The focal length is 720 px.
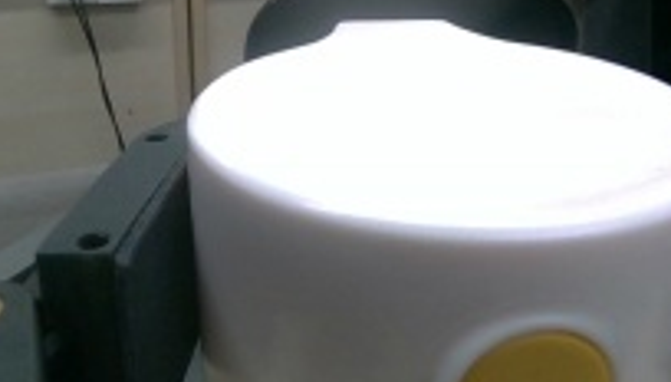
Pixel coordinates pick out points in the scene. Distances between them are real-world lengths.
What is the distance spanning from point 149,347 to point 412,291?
0.031m

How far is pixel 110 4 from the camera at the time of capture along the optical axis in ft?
4.534

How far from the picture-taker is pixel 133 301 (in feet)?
0.244

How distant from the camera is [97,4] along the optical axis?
1.369 m

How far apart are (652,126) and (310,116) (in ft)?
0.127

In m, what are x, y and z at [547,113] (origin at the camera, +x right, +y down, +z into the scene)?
(0.025, -0.009, 0.081)

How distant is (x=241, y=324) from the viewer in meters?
0.075

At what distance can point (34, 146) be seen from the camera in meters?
1.458

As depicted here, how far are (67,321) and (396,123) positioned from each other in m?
0.039

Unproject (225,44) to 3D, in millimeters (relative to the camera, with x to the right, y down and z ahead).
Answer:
(-233, -312, 1505)

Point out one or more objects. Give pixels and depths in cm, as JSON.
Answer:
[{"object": "white cup", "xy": [458, 268], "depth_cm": 6.2}]

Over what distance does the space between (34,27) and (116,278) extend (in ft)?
4.682

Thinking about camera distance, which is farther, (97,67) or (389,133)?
(97,67)

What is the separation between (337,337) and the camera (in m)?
0.068

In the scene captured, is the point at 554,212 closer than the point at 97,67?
Yes

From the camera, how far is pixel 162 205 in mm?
81

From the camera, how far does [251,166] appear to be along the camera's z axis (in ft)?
0.230

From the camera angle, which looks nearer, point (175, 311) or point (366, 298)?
point (366, 298)
